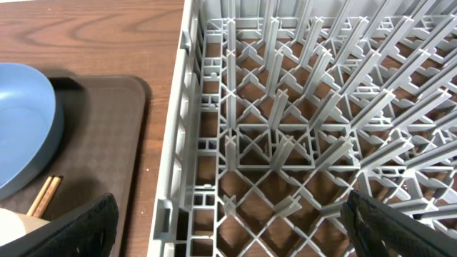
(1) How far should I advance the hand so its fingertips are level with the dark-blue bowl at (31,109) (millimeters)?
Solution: I'd say 240 mm.
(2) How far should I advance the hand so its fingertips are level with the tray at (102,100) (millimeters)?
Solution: I'd say 255 mm.
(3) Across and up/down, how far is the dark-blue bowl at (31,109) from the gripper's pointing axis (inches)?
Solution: Go 11.2 in left and 1.7 in down.
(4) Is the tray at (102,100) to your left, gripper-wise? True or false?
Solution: True.
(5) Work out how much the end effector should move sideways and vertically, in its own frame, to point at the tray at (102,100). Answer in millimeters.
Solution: It's 186 mm left and 34 mm down in the gripper's frame.
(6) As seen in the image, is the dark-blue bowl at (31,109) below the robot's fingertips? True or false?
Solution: False.
